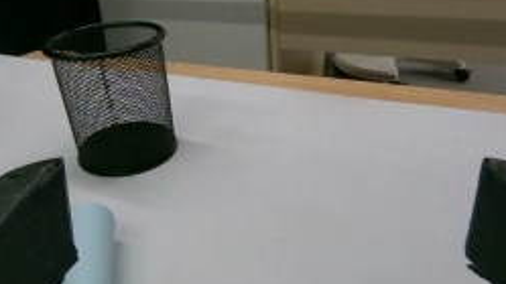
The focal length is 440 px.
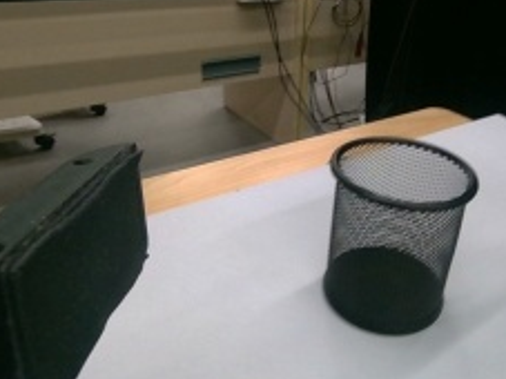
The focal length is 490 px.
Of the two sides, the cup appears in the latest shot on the right.
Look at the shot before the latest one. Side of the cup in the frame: left.
